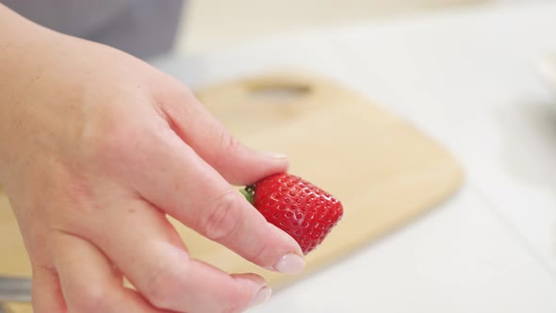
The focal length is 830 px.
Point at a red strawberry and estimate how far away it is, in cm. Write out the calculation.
Position in the image: (296, 207)
Opposite edges: (248, 186), (333, 226)
Size in pixels = sqrt((333 - 248)^2 + (226 - 186)^2) = 94 px
Actual size ≈ 3.4 cm
Distance from the camera = focal length * actual size / size in pixels = 830 * 3.4 / 94 = 30.0 cm
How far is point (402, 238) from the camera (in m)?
0.399
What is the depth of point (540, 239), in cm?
40.1
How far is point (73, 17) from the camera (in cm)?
43.4
